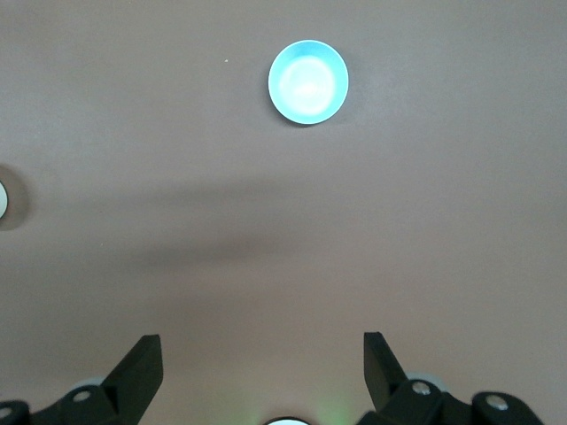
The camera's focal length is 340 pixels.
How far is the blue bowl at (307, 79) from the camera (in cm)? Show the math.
True size ≈ 12.7 cm
Opposite edges: (308, 40), (308, 124)
Apparent size = 124 − 40 = 84 px
Distance = focal length × true size / apparent size = 340 × 12.7 / 84 = 51.4 cm
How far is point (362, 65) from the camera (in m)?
0.546
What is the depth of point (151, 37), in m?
0.544
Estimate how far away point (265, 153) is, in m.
0.578
